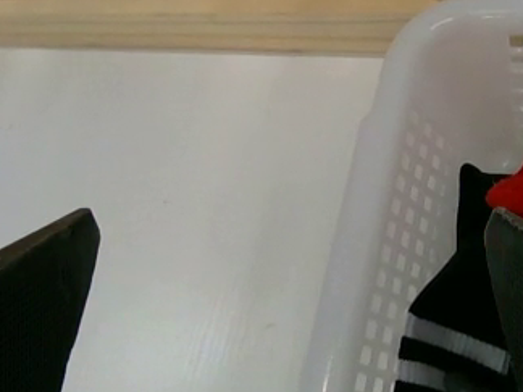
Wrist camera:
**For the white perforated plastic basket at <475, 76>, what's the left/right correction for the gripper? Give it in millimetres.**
About 84 mm right.

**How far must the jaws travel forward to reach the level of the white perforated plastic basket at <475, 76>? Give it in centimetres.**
13.0 cm.

